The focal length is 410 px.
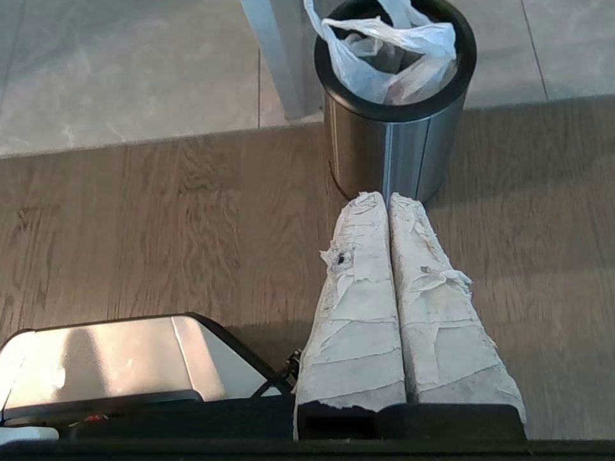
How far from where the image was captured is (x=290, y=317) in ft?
2.587

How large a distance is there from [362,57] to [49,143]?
80.1 cm

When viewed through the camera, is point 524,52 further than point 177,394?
Yes

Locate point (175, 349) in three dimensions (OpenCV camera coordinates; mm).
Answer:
(-167, 153, 543)

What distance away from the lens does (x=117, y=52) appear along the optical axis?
105.2 cm

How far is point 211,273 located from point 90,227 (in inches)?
11.45

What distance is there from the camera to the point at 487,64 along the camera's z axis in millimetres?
889

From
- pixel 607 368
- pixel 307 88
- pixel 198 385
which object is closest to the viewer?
pixel 198 385

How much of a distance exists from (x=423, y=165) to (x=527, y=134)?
35.2cm

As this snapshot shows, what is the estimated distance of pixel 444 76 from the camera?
1.691 feet

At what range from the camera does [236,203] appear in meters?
0.873

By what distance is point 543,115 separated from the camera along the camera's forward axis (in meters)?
0.832

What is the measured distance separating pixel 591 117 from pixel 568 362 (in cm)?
51.1

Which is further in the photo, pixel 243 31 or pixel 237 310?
pixel 243 31

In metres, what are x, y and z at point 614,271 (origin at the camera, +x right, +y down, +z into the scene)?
(0.580, 0.078, 0.722)

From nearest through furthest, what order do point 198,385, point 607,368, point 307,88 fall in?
point 198,385 < point 607,368 < point 307,88

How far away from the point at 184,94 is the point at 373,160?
56.0cm

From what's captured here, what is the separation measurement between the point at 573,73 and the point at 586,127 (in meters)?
0.136

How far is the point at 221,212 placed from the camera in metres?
0.874

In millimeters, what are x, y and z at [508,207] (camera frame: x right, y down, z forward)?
(398, -46, 783)

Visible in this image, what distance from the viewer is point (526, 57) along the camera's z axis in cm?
88.0

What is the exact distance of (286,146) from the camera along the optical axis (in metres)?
0.896

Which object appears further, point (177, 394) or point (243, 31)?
point (243, 31)
